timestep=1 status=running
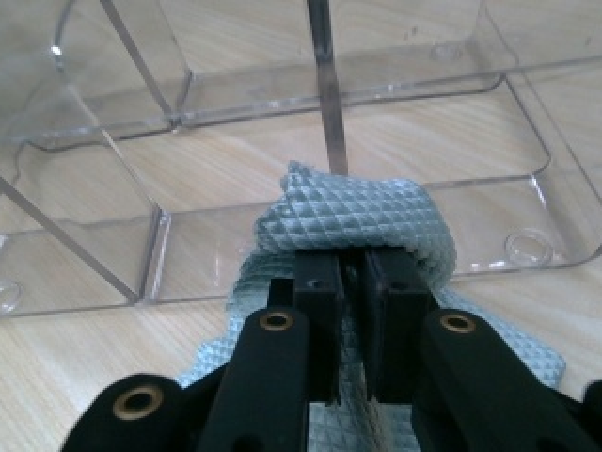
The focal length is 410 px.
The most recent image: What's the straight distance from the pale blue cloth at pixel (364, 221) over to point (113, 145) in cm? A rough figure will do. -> Estimated: 17 centimeters.
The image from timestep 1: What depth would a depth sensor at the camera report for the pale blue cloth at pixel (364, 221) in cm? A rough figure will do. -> 9 centimeters from the camera.
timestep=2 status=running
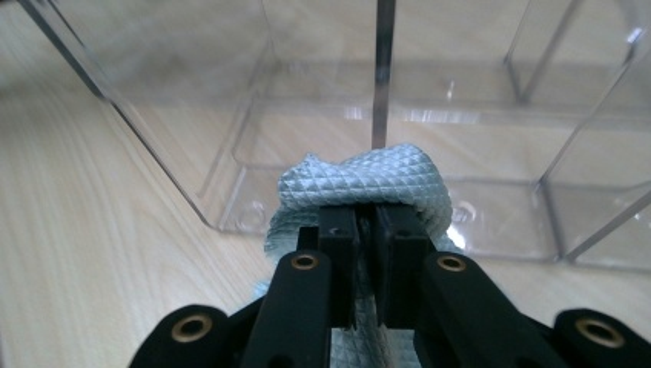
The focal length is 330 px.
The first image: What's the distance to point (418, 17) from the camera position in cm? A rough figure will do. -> Close to 24 centimeters.
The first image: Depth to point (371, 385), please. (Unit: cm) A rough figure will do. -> Close to 8 centimeters.
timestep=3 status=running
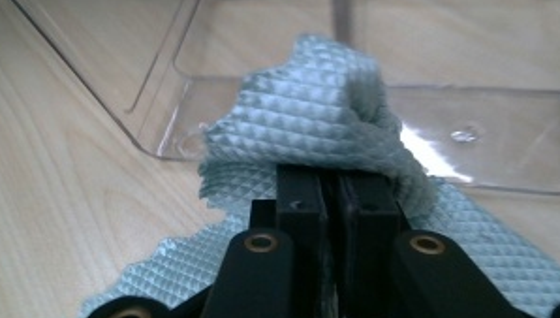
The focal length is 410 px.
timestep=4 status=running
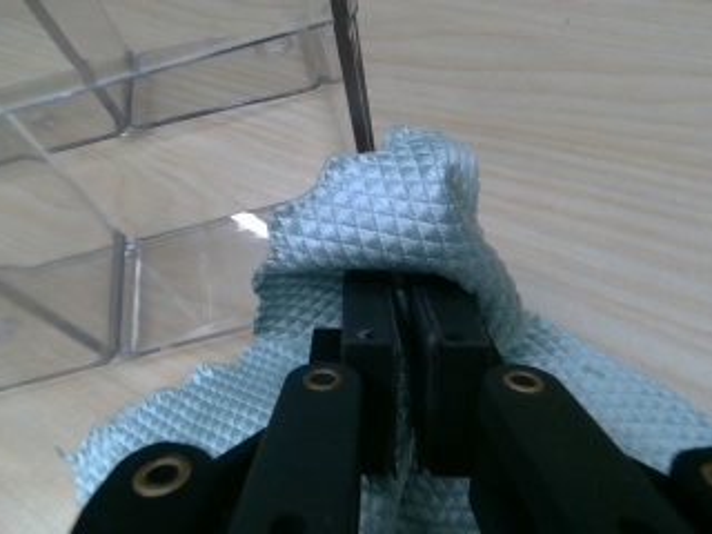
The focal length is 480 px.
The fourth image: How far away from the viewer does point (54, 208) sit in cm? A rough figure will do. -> That's 18 centimeters.
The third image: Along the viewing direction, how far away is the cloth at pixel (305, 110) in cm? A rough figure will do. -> About 9 centimeters.
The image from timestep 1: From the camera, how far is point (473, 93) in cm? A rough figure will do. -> Its depth is about 20 centimeters.
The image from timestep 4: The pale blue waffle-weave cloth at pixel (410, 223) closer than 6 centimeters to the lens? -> no
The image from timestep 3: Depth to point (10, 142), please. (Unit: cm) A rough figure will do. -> Roughly 18 centimeters from the viewpoint.
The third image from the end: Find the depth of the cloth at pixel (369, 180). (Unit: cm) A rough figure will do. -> Looks like 9 centimeters.
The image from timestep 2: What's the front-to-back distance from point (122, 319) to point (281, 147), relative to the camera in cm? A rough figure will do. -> Just about 5 centimeters.
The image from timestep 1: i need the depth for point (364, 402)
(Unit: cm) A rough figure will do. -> Estimated at 9 centimeters.
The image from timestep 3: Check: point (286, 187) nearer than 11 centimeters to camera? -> yes
